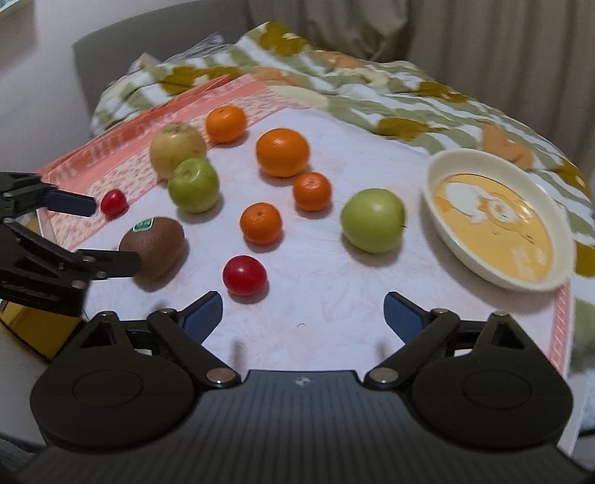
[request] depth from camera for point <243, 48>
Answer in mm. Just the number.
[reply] 1051
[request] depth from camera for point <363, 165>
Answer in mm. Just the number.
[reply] 318
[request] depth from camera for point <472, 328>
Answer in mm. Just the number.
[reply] 78
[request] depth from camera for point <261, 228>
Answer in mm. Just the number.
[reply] 227
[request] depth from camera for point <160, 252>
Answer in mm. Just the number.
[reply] 204
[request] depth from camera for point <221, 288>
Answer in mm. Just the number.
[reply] 215
